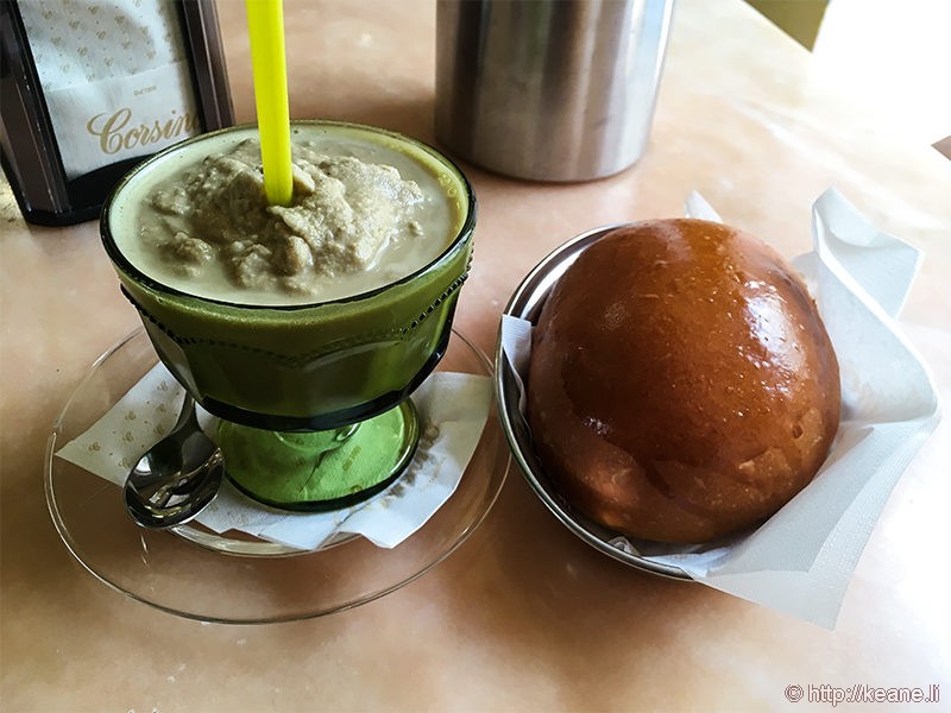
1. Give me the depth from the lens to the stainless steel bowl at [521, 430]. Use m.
Approximately 0.409 m.
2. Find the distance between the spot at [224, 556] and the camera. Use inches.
Approximately 15.2 in.
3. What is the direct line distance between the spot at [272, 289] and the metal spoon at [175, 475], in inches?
Approximately 3.3 in.
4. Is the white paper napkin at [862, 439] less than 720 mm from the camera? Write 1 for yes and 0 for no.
1
